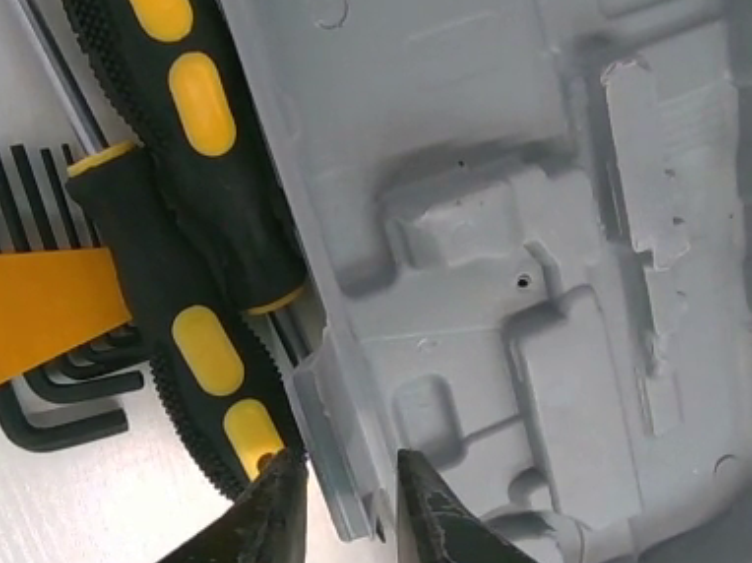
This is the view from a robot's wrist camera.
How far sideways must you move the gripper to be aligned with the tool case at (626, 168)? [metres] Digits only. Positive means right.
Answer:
0.065
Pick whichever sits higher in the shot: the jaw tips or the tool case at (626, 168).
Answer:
the tool case at (626, 168)
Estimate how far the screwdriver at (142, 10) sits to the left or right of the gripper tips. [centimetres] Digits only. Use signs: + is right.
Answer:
-3.5
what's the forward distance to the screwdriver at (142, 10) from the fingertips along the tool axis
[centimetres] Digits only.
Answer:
5.3
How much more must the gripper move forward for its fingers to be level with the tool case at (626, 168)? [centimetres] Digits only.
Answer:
7.1
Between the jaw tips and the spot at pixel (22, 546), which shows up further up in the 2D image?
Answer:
the jaw tips
